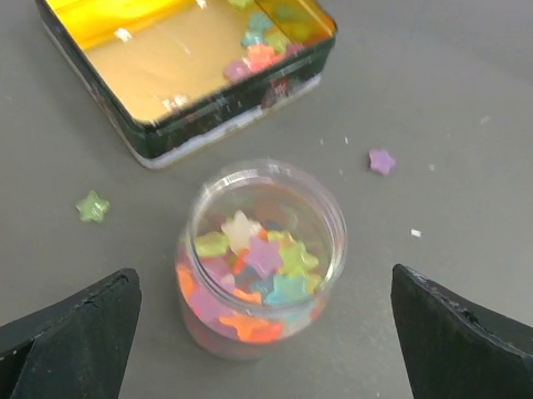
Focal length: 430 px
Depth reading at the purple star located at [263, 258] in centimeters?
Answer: 21.9
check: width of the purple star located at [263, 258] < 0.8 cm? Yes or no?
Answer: No.
